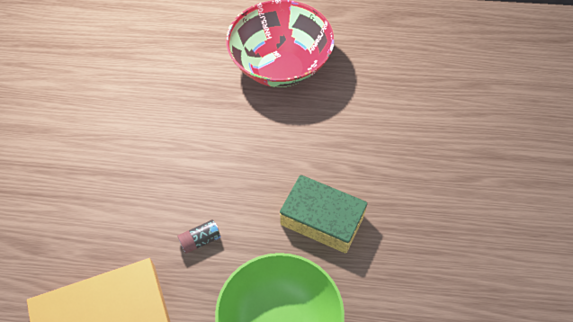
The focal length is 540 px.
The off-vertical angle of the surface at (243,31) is 30 degrees.
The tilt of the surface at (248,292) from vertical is 44 degrees.
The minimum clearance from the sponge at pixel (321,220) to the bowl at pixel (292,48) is 13.9 centimetres.
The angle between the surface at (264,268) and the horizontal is 64 degrees.
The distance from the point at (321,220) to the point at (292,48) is 31.6 centimetres.
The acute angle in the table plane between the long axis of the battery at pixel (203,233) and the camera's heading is 62 degrees.
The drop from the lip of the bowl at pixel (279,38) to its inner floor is 6.1 centimetres.
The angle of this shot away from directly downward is 33 degrees.
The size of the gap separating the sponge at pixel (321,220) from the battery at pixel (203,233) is 8.0 centimetres.
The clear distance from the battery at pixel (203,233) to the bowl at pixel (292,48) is 20.9 centimetres.
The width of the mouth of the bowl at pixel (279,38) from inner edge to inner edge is 15.0 centimetres.
